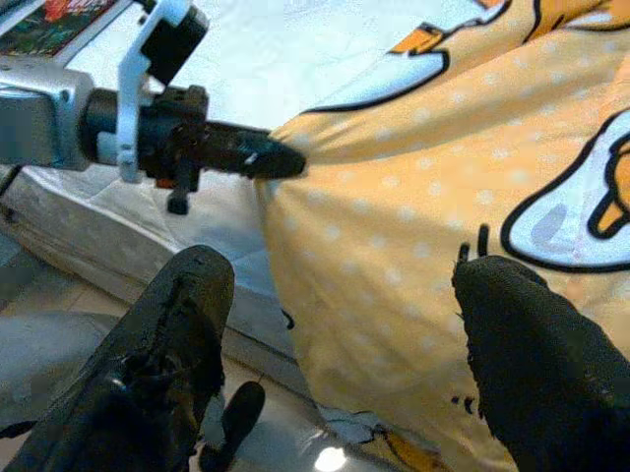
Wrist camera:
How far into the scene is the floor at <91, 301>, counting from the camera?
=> 988 millimetres
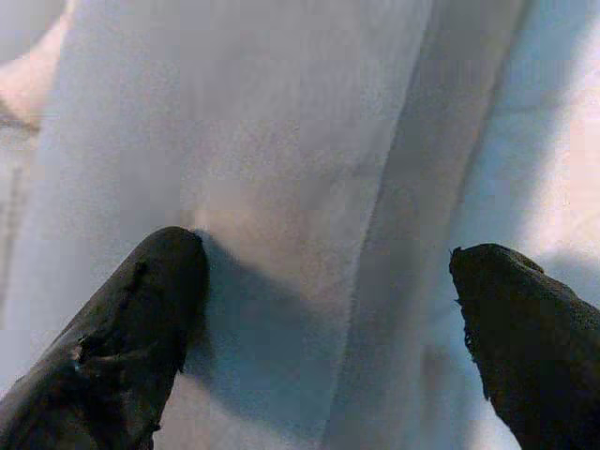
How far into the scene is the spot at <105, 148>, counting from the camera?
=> 107 millimetres
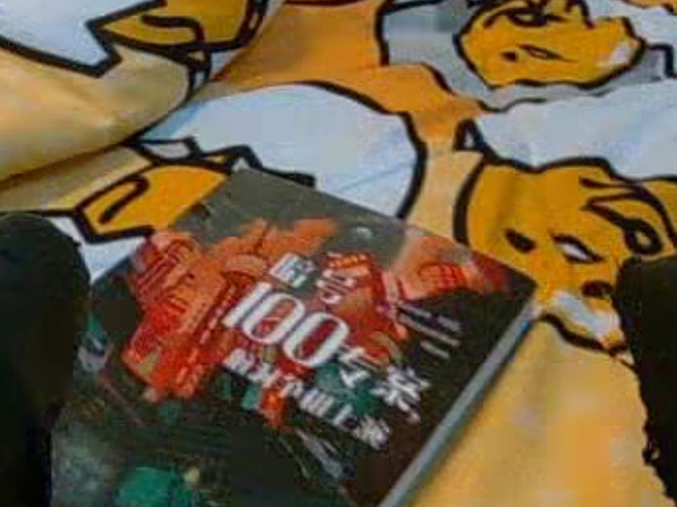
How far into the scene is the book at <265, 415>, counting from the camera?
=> 255 millimetres
